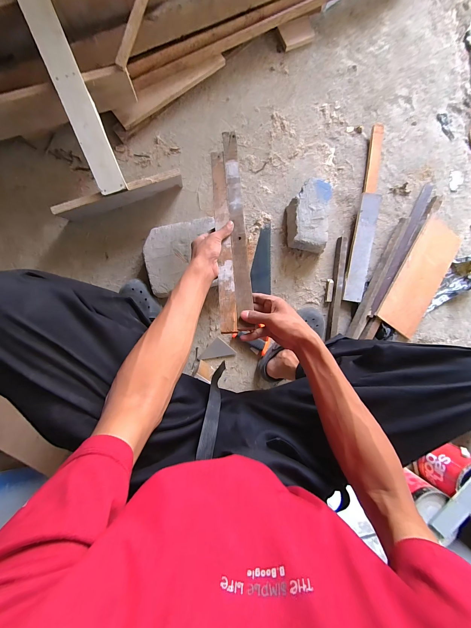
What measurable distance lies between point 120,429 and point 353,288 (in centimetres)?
77.0

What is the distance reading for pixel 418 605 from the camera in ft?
0.644

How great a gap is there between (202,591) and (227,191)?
1.977 ft

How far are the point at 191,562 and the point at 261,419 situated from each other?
0.245m

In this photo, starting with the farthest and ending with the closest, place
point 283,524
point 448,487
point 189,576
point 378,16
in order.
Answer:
1. point 378,16
2. point 448,487
3. point 283,524
4. point 189,576

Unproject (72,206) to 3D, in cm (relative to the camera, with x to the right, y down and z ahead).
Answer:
(-44.0, -28.9, 63.0)

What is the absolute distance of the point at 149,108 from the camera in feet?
2.379

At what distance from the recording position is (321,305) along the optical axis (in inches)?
31.46

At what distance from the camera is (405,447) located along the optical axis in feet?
1.202

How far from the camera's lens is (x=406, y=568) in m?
0.231

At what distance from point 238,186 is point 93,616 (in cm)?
62.0

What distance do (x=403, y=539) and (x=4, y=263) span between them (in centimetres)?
106.5

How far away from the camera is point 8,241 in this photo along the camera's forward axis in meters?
0.710

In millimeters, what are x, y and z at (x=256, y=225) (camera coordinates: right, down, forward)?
(70, -297, 782)

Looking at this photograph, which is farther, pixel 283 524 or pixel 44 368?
pixel 44 368

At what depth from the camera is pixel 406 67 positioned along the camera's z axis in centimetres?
82.7

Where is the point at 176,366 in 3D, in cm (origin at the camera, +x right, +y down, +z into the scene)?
(-8.9, 7.8, 35.1)

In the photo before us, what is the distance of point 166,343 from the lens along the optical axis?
1.150 ft

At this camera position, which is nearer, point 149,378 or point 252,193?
point 149,378

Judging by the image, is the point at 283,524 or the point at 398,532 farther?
the point at 398,532

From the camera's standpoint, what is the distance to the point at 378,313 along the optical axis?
2.556 ft

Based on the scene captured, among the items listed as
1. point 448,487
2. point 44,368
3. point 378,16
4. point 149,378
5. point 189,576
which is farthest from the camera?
point 378,16

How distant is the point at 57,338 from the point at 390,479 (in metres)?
0.456
